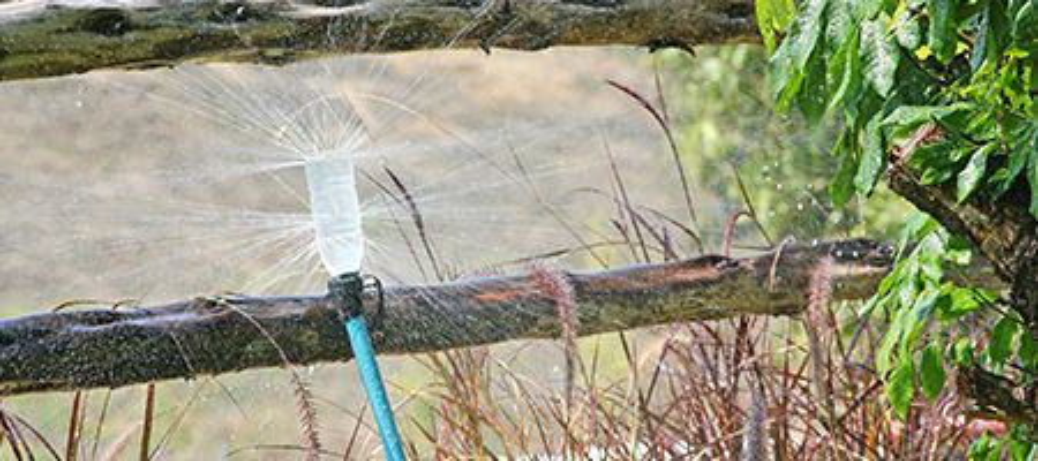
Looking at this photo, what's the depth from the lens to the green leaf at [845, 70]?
About 215 cm.
